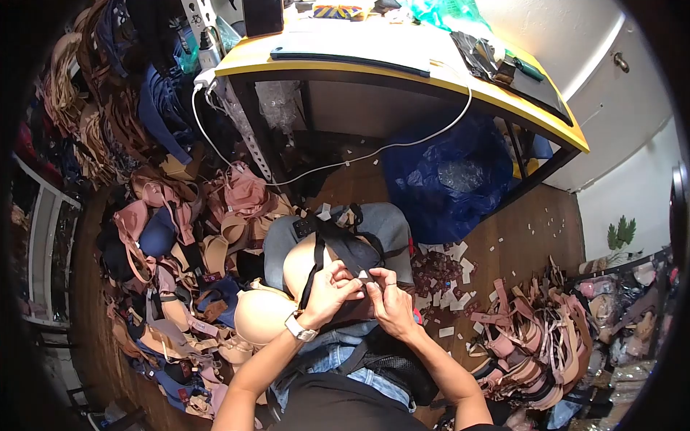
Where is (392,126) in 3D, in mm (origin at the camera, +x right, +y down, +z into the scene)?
(189, -360, 830)

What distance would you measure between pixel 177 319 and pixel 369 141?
1.10 meters

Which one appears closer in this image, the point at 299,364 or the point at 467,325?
the point at 299,364

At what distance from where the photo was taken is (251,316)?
0.37 meters

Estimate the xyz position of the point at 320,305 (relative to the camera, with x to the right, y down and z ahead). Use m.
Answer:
(-0.037, 0.136, 0.316)

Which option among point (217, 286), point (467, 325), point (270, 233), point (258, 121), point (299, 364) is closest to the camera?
point (299, 364)

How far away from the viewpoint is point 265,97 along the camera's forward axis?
1.354ft

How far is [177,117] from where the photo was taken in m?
0.42

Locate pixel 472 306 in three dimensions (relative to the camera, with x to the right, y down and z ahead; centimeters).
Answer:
(55.2, 39.3, 78.9)

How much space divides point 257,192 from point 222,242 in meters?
0.23

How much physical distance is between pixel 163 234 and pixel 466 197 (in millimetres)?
964

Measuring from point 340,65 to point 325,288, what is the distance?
339mm

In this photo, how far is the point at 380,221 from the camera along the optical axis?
0.52m

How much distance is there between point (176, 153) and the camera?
0.52m

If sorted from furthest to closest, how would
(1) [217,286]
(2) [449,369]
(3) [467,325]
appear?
(3) [467,325] > (1) [217,286] > (2) [449,369]

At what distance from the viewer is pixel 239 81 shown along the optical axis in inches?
12.17

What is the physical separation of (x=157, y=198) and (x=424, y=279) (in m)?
1.01

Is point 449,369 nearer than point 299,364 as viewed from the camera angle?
Yes

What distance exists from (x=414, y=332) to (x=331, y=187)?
0.74 metres

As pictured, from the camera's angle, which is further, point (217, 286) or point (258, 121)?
point (217, 286)

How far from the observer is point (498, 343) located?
646 millimetres

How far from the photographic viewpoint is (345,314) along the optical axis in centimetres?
41.2

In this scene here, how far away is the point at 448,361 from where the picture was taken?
0.948ft
